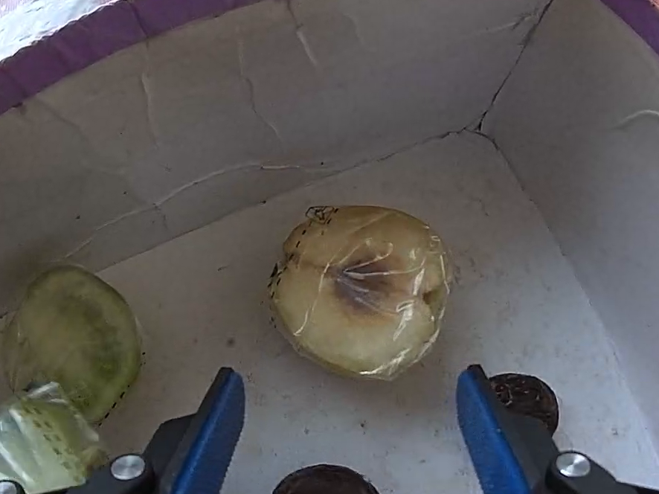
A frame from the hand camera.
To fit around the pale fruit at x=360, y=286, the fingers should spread 60 mm.
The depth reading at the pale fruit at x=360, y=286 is 156 mm.
